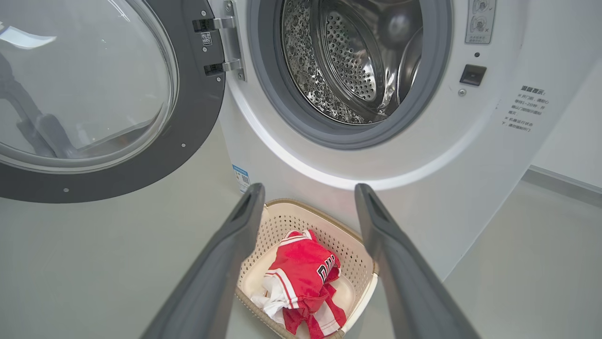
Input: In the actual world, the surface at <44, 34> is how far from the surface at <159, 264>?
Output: roughly 49.5cm
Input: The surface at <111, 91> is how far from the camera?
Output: Close to 31.4cm.
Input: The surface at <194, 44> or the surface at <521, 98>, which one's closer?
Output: The surface at <521, 98> is closer to the camera.
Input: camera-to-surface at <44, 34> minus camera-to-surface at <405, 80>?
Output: That's about -34.4cm.
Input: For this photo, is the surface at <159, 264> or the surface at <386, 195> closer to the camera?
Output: The surface at <386, 195> is in front.
